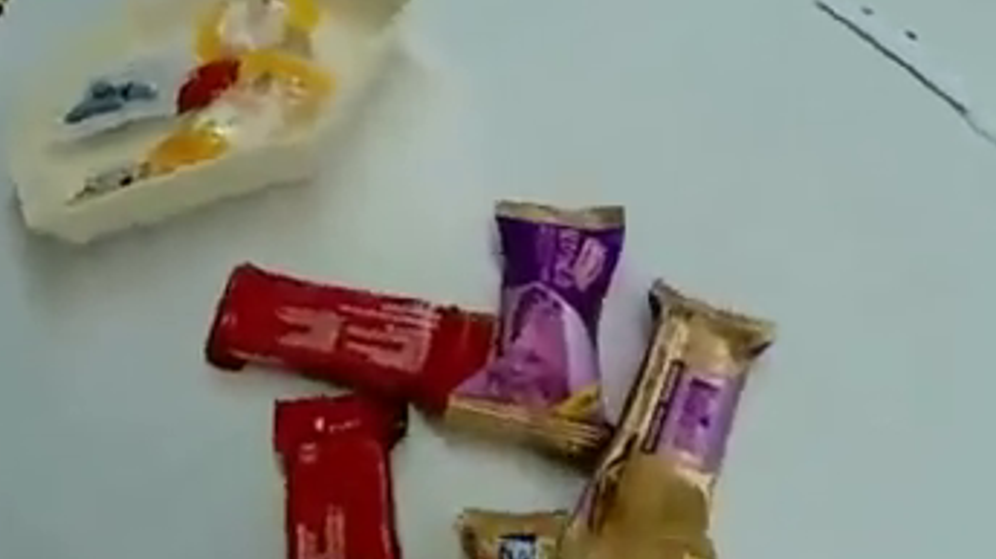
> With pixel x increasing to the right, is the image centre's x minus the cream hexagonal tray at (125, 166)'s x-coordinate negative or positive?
positive
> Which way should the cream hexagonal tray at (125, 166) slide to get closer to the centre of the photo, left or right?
right
